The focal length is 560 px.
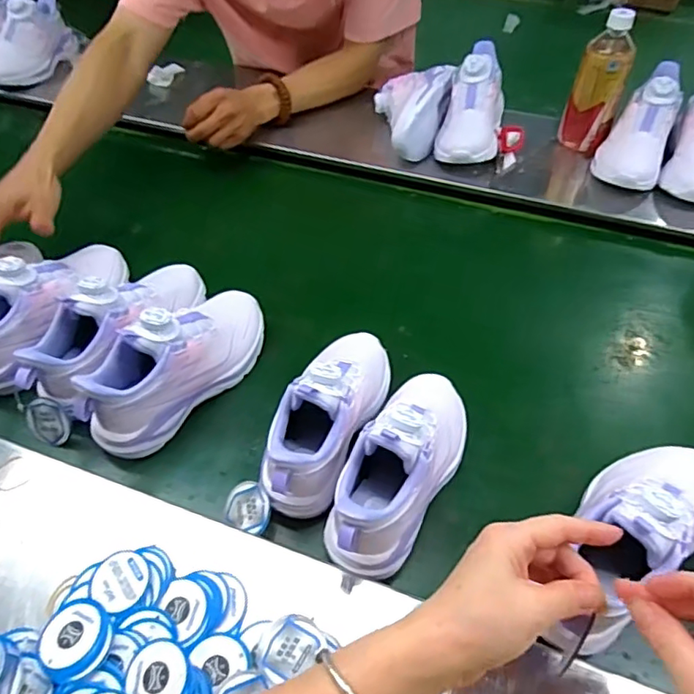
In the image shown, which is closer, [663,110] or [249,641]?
[249,641]

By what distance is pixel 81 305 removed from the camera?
1.755 ft

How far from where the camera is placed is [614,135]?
0.79 metres

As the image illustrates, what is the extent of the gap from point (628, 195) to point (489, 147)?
197 mm

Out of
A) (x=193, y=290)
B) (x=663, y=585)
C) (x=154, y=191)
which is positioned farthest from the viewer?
(x=154, y=191)

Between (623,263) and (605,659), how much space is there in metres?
0.50

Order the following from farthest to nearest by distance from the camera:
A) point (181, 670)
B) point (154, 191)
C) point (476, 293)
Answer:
point (154, 191)
point (476, 293)
point (181, 670)

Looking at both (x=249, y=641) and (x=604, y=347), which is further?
(x=604, y=347)

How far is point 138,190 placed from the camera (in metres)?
0.79

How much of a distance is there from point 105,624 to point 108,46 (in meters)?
0.65

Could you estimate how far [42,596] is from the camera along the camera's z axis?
0.44 m

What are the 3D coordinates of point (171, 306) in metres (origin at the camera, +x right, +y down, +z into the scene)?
(-0.194, -0.045, 0.621)

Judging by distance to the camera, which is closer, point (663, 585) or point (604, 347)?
point (663, 585)

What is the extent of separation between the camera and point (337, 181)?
818 millimetres

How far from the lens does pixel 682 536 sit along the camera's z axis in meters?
0.40

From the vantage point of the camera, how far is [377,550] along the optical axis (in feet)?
1.49

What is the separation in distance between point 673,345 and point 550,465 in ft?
0.81

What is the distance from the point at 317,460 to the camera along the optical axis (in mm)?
469

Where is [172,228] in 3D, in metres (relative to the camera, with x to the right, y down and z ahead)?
(-0.250, -0.169, 0.802)

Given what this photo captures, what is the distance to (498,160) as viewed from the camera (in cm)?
81.9

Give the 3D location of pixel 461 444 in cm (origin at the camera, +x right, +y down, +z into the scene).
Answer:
(11.0, 9.4, 53.9)

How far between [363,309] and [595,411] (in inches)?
11.25

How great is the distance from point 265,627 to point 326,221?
1.733ft
